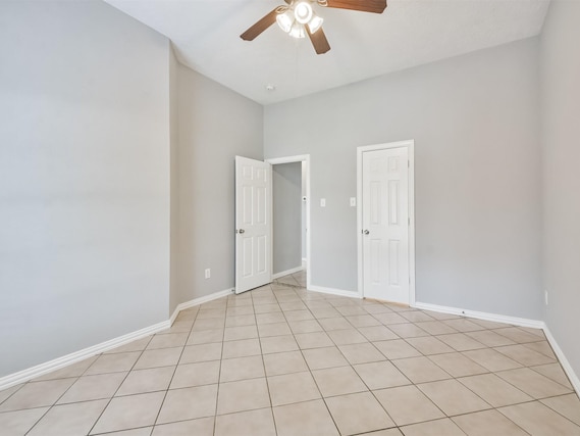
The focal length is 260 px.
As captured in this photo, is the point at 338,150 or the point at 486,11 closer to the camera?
the point at 486,11

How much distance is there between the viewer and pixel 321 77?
3417 mm

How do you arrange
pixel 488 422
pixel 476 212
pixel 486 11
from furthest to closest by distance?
1. pixel 476 212
2. pixel 486 11
3. pixel 488 422

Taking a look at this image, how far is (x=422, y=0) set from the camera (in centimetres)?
213

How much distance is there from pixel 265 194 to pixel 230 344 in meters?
2.42

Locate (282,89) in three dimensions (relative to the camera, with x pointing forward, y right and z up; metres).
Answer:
(3.79, -0.09, 1.83)

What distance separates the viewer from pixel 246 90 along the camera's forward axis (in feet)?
12.6

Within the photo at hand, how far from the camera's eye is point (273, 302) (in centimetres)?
347

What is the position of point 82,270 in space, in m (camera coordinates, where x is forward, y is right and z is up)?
(2.20, -1.66, -0.42)

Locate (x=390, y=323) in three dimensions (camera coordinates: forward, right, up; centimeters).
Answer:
(274, 107, -111)

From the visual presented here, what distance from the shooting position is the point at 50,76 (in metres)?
2.05

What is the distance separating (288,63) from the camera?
3.13 metres

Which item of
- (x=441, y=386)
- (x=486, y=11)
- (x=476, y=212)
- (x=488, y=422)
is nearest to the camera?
(x=488, y=422)

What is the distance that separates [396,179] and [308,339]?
2.14 metres

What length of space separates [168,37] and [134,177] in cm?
147

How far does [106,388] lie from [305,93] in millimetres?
3915

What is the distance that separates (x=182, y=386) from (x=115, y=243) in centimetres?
134

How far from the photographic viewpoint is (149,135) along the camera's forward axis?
2.61m

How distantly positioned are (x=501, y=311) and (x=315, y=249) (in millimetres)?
2262

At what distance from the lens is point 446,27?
2.43 meters

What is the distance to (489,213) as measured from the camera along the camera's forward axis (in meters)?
2.70

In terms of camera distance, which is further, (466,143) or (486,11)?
(466,143)

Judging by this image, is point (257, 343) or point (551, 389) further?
point (257, 343)
